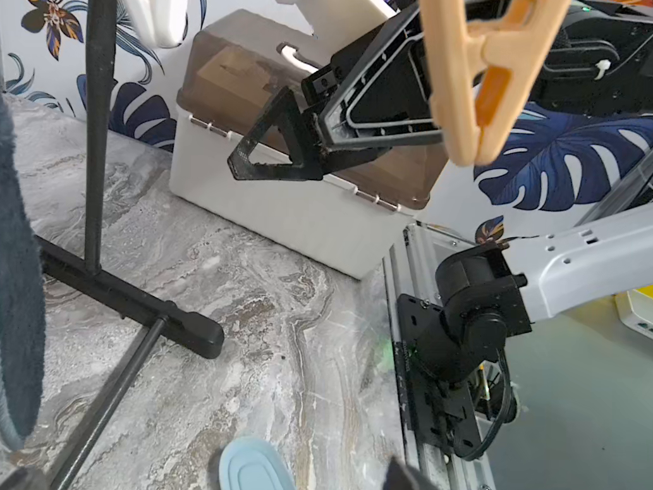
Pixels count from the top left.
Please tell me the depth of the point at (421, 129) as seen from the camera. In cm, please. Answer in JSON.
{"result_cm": 23.8}
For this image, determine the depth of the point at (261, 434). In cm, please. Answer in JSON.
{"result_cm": 39.6}
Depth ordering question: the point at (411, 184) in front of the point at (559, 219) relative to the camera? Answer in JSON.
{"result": true}
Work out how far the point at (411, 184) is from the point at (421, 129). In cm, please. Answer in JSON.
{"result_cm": 29.1}
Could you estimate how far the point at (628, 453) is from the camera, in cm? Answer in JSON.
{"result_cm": 59.8}
